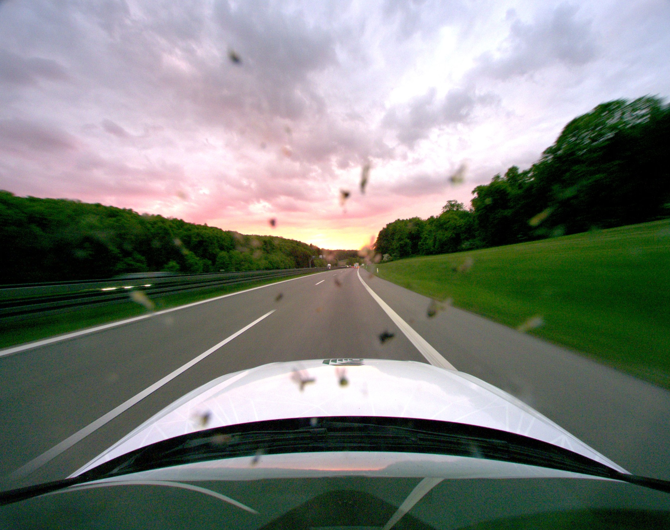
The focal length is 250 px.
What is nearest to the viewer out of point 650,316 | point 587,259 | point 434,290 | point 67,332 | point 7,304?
point 650,316

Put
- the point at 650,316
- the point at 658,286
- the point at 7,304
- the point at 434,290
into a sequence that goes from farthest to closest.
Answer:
1. the point at 434,290
2. the point at 7,304
3. the point at 658,286
4. the point at 650,316

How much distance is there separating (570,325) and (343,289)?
39.3ft

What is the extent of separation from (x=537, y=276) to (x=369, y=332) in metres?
7.84

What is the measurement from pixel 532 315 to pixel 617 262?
4.29 metres

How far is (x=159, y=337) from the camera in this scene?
556 cm

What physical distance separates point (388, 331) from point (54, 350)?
660 cm

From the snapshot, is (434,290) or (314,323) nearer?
(314,323)

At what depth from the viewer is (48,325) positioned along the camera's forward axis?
247 inches

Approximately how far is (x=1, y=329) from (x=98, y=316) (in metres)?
2.09

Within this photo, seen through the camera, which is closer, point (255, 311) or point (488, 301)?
point (488, 301)

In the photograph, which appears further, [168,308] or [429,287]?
[429,287]

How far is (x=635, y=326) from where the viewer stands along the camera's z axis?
449cm

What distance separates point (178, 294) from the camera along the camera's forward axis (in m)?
10.8

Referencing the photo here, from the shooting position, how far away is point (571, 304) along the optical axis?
651cm

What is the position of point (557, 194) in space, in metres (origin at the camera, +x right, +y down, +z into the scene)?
(49.64, -15.54, 57.22)

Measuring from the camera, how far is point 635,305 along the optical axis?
5.47 metres

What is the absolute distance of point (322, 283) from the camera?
2183 centimetres

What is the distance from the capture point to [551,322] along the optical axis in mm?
5404

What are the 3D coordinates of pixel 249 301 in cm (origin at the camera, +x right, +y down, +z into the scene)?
(-399, 166, 1109)

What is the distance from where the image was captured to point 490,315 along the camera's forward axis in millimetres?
7144

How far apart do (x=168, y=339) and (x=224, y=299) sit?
6.81m

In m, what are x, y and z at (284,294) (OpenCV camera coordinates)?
(-3.06, 1.68, 13.88)
